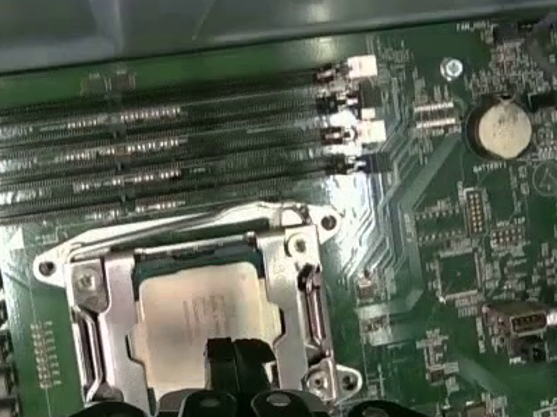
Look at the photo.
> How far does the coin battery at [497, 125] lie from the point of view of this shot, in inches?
7.5 inches
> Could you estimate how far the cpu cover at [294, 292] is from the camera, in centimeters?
18.0 centimeters
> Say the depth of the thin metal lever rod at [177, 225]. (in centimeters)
18.0 centimeters
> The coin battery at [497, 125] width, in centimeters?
2.3 centimeters
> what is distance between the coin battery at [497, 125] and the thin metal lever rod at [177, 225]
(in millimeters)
115 millimeters
